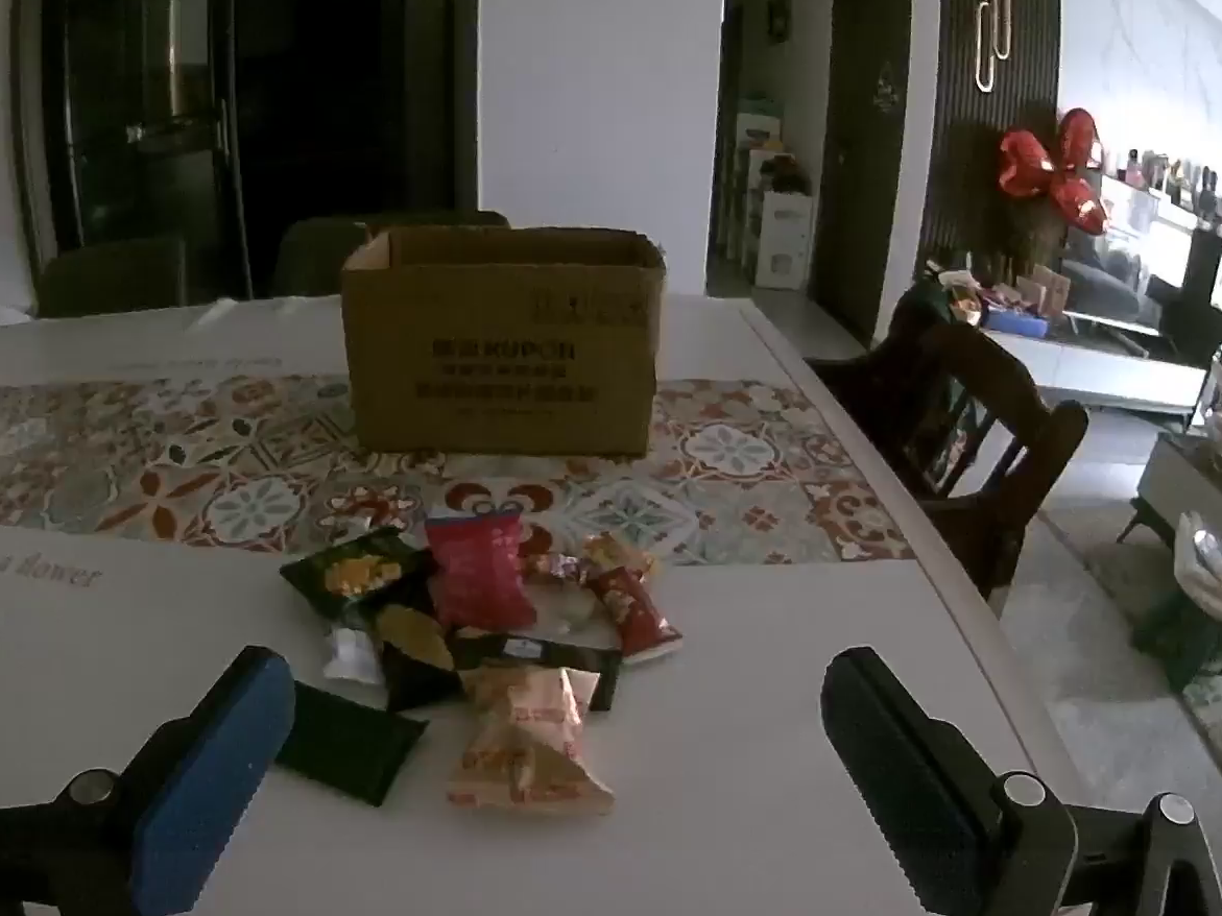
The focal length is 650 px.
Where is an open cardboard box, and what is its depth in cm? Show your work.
Position in the image: (503, 366)
Opposite edges: (343, 337), (659, 344)
Apparent span = sqrt((659 - 343)^2 + (344 - 337)^2) = 316 px
Actual span ≈ 22.8 cm
Distance = focal length * actual span / apparent span = 650 * 22.8 / 316 = 46.9 cm
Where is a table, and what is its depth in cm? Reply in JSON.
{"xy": [654, 878], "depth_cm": 21.8}
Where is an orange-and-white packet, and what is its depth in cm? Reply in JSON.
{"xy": [529, 747], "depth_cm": 24.2}
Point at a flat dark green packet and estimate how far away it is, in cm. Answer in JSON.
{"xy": [346, 742], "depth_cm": 26.4}
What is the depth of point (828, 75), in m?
2.926
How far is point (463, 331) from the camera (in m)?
0.442
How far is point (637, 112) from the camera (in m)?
1.413
